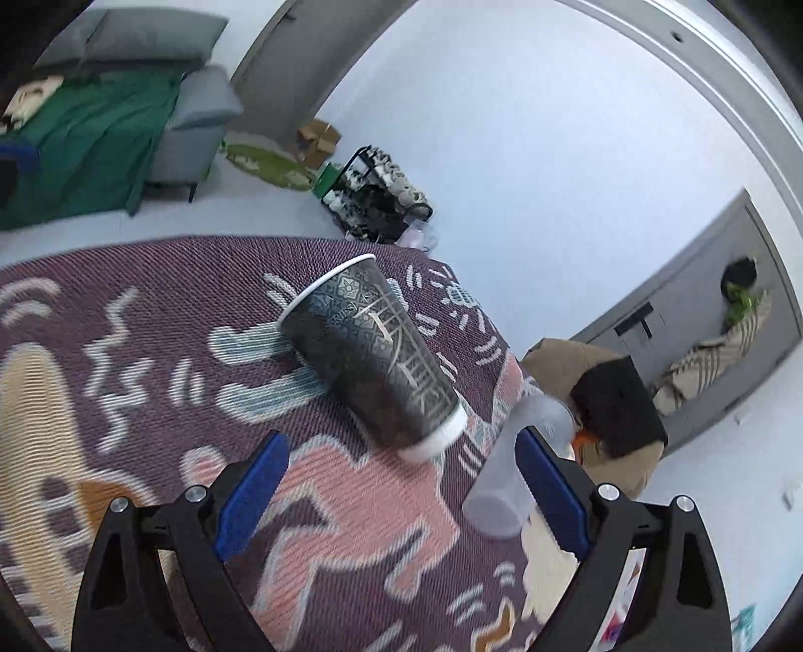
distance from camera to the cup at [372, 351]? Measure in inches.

Its depth is about 7.3 in.

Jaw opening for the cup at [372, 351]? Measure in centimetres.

Somewhere near 7.1 cm.

